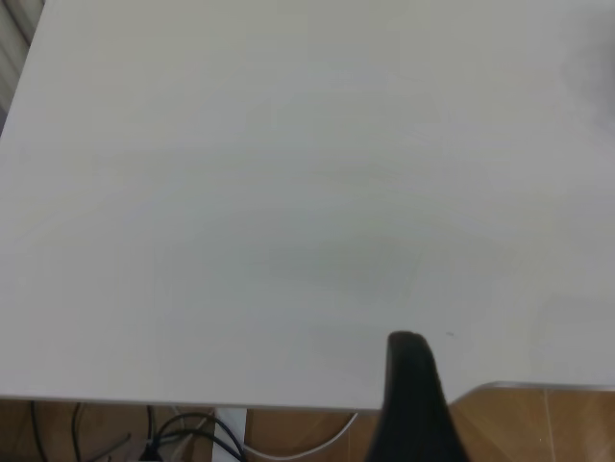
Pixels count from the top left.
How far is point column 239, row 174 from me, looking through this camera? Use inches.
Maybe 21.9 in.

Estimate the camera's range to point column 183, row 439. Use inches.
Around 50.4 in.

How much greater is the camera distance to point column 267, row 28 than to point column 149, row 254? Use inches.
About 4.3 in further away.

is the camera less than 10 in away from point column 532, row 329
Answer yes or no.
no

